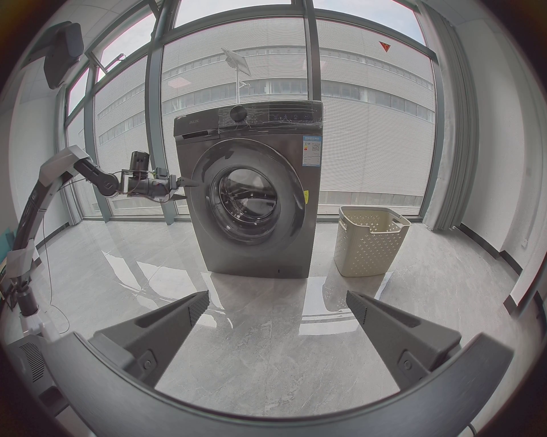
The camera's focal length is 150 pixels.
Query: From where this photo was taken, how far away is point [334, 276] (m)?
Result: 0.79 metres
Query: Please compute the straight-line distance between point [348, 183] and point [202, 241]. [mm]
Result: 1280 millimetres
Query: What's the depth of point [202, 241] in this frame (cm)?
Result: 72 centimetres
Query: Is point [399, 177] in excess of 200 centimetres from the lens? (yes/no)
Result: No
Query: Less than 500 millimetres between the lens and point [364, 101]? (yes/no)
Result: No
